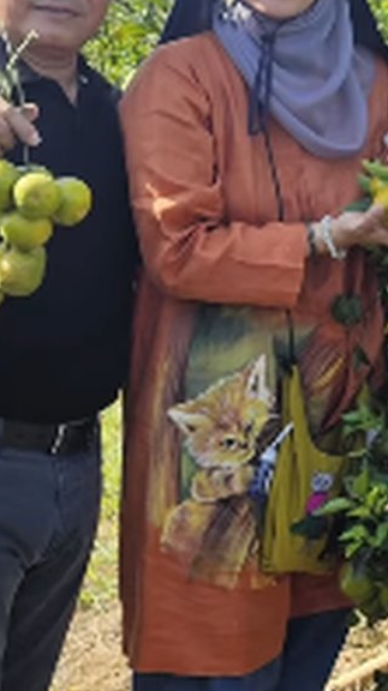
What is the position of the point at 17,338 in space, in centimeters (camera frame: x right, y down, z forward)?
(-26, -1, 206)

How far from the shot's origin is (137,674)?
2.36 metres

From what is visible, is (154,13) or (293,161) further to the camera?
(154,13)

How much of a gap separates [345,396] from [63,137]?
23.4 inches

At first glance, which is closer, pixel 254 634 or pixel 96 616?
pixel 254 634

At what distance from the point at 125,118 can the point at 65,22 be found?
6.8 inches

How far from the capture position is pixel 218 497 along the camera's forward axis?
2.20 meters

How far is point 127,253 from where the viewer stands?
2.21 m

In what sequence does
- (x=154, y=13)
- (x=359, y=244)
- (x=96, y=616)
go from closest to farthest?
(x=359, y=244), (x=154, y=13), (x=96, y=616)

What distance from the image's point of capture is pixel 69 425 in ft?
7.17

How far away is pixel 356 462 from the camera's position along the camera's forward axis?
2160 millimetres

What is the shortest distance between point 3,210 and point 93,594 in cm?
247

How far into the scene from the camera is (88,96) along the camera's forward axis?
2.23 meters

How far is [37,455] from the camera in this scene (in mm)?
2140

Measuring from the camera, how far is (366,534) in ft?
6.35

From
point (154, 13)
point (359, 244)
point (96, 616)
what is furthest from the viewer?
point (96, 616)

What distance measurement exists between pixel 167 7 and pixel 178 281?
71 cm

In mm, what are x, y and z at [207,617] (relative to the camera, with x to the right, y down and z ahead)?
(20, 423, 2239)

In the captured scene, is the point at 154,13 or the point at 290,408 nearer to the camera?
the point at 290,408

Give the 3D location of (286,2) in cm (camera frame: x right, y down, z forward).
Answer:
(14, -51, 212)

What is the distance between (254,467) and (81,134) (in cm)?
57

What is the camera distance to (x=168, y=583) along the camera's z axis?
225cm

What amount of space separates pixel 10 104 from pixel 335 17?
71 centimetres
